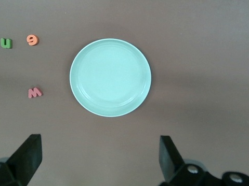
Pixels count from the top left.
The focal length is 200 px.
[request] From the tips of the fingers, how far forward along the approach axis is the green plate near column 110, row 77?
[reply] 13.7 inches ahead.
